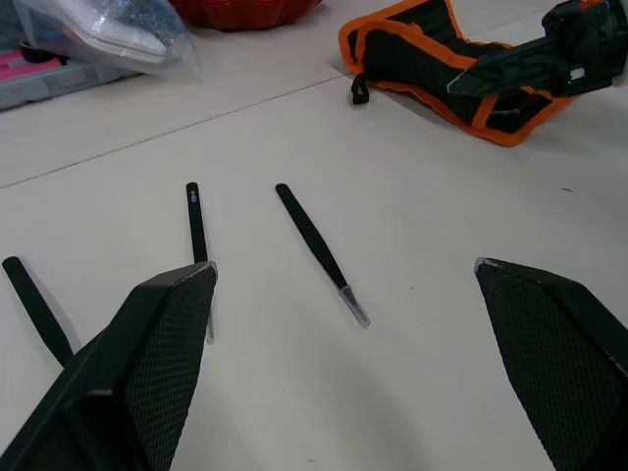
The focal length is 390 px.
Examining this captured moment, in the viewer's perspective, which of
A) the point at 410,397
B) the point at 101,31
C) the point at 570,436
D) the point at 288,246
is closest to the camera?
the point at 570,436

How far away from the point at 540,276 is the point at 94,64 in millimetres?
392

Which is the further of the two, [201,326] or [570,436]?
[201,326]

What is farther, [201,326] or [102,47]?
[102,47]

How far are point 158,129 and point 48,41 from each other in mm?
113

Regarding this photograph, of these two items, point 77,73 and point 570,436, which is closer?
point 570,436

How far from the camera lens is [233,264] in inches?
8.66

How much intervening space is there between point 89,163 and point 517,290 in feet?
1.013

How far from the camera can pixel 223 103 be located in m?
0.355

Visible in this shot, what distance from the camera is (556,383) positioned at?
0.230 ft

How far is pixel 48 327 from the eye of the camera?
0.190 m

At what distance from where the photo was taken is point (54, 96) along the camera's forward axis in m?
0.352

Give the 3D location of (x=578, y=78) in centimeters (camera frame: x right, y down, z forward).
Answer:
(18.2, -10.7, 26.3)

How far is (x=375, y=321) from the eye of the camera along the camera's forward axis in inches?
7.55

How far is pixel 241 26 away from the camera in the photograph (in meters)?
0.447

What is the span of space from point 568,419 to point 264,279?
6.38 inches

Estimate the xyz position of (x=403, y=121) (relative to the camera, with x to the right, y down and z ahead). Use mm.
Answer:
(75, -95, 325)

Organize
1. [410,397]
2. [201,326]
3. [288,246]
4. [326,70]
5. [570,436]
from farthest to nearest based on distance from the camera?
[326,70] → [288,246] → [410,397] → [201,326] → [570,436]

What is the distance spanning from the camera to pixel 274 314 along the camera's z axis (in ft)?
0.642

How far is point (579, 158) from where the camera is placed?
282 millimetres

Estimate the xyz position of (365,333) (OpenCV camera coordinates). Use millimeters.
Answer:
(25, 48, 187)

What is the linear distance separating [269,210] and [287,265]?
48mm
